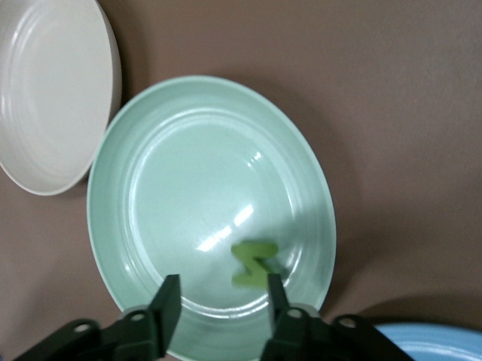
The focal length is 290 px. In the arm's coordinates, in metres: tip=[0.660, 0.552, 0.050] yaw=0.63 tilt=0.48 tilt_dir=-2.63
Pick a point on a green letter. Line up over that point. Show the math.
Green letter: pixel (254, 264)
Where the gripper would land: (251, 266)
Error right in the picture: about 0.003 m
Error up in the picture: about 0.003 m
Picture right, in the arm's axes = (cos(yaw), sin(yaw)) = (cos(0.63), sin(0.63)) = (0.808, 0.589)
Picture up, in the arm's axes = (-sin(yaw), cos(yaw)) = (-0.589, 0.808)
Move = error right * picture right + error up * picture up = 0.003 * (0.808, 0.589) + 0.003 * (-0.589, 0.808) = (0.001, 0.004) m
Target = tip + move = (0.660, 0.552) + (0.001, 0.004) = (0.661, 0.556) m
Length of the move = sqrt(0.001^2 + 0.004^2) = 0.004 m
Lined up already (within 0.02 m)? 0.004 < 0.02, so yes
